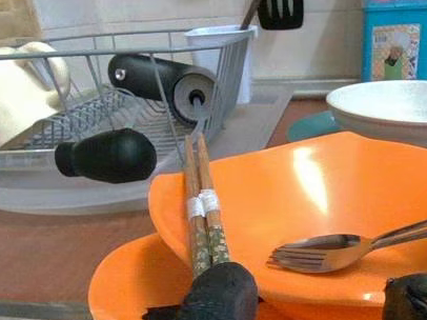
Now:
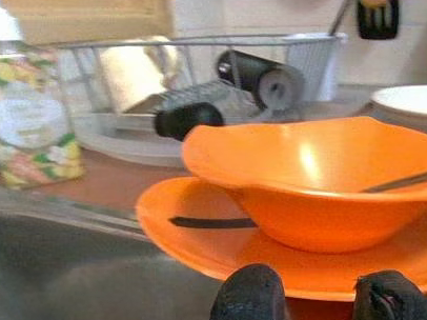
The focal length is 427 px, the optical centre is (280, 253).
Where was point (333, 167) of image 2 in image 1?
[324, 201]
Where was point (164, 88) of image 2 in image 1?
[53, 110]
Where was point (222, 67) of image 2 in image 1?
[119, 74]
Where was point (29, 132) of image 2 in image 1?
out of view
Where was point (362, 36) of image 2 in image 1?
[264, 26]
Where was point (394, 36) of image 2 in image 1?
[300, 25]
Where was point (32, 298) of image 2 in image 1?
out of view
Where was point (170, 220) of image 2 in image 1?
out of view
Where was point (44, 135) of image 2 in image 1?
out of view
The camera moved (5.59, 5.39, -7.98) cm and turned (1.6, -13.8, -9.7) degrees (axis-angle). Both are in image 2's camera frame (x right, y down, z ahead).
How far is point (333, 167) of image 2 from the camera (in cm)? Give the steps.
Same point in image 1: (324, 201)
Lens distortion: small
Corrected for the turn = (324, 201) rotated by (-1.6, 13.8, 9.7) degrees = (440, 228)
Shift in x = 440 − 333 = 107 px
Pixels from centre = 440 − 280 = 160 px
Depth = (focal length × move right − pixels from centre × move ahead) / shift = (427 × 5.59 − 160 × (-7.98)) / 107 = (2386.93 − (-1276.8)) / 107 = 3663.73 / 107 = 34.2 cm
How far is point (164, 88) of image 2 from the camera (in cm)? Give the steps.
Same point in image 1: (53, 110)
Lens distortion: small
Corrected for the turn = (53, 110) rotated by (-1.6, 13.8, 9.7) degrees = (196, 110)
Shift in x = 196 − 164 = 32 px
Pixels from centre = 196 − 280 = -84 px
Depth = (focal length × move right − pixels from centre × move ahead) / shift = (427 × 5.59 − (-84) × (-7.98)) / 32 = (2386.93 − 670.32) / 32 = 1716.61 / 32 = 53.6 cm
